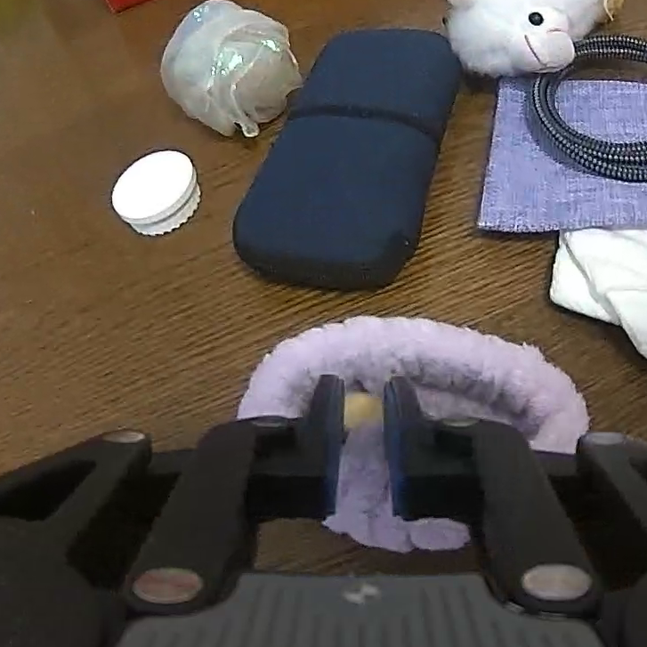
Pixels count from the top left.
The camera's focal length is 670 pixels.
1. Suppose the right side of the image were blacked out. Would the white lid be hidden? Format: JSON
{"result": "no"}
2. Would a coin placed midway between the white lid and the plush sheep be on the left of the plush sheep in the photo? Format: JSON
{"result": "yes"}
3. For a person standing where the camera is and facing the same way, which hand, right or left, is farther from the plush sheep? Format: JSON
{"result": "left"}
